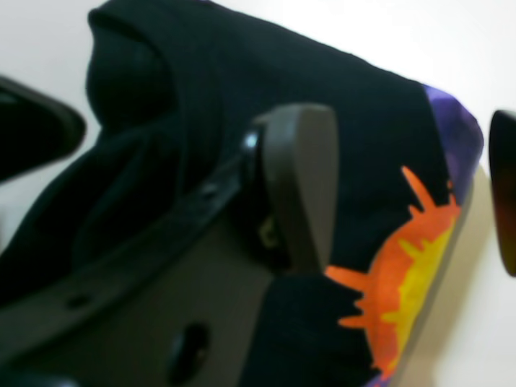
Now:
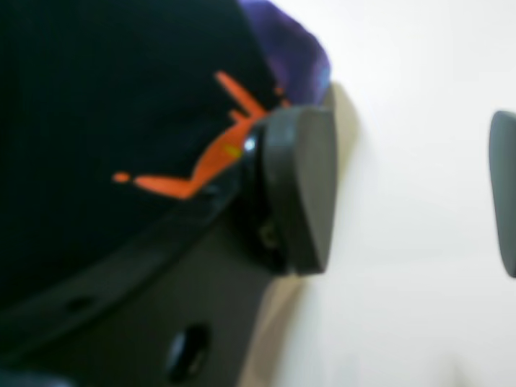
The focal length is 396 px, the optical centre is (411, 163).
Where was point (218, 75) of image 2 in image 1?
[402, 169]
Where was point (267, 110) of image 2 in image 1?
[437, 206]
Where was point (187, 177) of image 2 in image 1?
[365, 271]
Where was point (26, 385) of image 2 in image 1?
on the gripper
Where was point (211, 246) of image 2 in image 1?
on the gripper
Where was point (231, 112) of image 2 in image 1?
[409, 207]
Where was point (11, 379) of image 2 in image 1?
on the gripper
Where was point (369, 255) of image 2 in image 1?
[504, 353]
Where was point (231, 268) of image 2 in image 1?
on the gripper
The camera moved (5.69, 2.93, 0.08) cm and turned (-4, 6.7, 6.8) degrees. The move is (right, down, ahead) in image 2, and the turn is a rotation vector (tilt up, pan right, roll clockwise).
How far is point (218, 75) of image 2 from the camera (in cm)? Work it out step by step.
In image 1: (402, 169)
Lens distortion: small
Corrected for the turn = (402, 169) rotated by (4, -6.7, -6.8) degrees = (355, 145)
Disparity in x = 355 - 218 = 137 px
Pixels from centre = 355 - 411 = -56 px
Depth = (focal length * move right - pixels from centre * move ahead) / disparity = (396 * 5.69 - (-56) * 0.08) / 137 = (2253.24 - (-4.48)) / 137 = 2257.72 / 137 = 16.5 cm
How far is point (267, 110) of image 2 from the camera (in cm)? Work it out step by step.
In image 1: (437, 206)
Lens distortion: small
Corrected for the turn = (437, 206) rotated by (4, -6.7, -6.8) degrees = (394, 178)
Disparity in x = 394 - 267 = 127 px
Pixels from centre = 394 - 411 = -17 px
Depth = (focal length * move right - pixels from centre * move ahead) / disparity = (396 * 5.69 - (-17) * 0.08) / 127 = (2253.24 - (-1.36)) / 127 = 2254.6 / 127 = 17.8 cm
